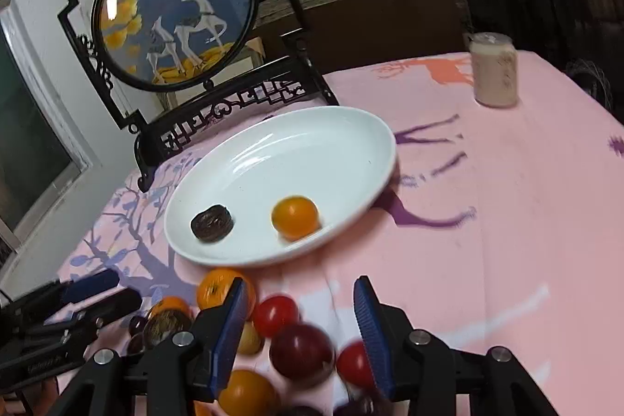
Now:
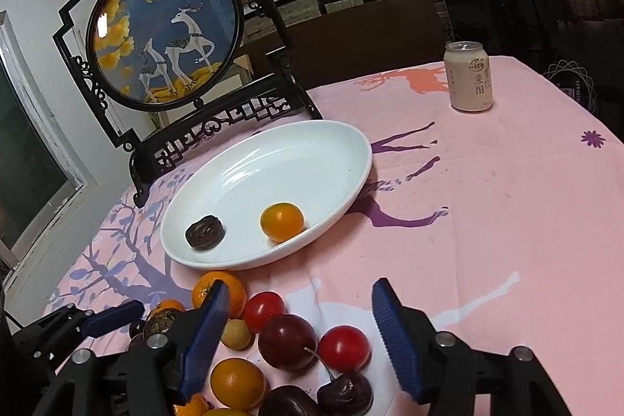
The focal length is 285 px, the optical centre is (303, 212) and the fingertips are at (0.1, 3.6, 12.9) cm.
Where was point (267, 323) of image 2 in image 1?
[280, 330]
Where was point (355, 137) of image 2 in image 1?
[377, 126]
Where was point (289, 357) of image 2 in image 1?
[303, 369]
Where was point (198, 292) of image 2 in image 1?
[203, 290]
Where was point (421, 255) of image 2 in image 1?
[446, 260]
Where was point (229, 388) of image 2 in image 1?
[236, 400]
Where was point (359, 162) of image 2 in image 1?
[381, 154]
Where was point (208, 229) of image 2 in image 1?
[215, 219]
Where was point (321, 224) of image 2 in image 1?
[341, 222]
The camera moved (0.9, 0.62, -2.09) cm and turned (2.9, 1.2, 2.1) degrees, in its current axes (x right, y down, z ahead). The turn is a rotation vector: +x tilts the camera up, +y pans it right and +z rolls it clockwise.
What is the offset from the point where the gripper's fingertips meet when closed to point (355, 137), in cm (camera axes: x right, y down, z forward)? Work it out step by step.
Same point in image 1: (377, 126)
Lens distortion: too large to triangulate
Depth by eye ~ 31.4 cm
Right of the camera ~ 6.0 cm
Down from the camera ~ -8.5 cm
From the fingertips = (right, down, depth) - fingertips = (6.0, -8.5, 31.4) - (0.1, 3.6, 12.9) = (5.9, -12.1, 18.5) cm
Between the fingers? no
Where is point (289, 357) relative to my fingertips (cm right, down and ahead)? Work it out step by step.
Same point in image 1: (303, 369)
Lens distortion: too large to triangulate
Depth by eye ~ 15.6 cm
Right of the camera ~ -0.8 cm
Down from the camera ~ 8.8 cm
From the fingertips = (right, down, depth) - fingertips = (-0.8, 8.8, 15.6) - (0.1, 3.6, 12.9) = (-0.9, 5.2, 2.7) cm
Between the fingers? no
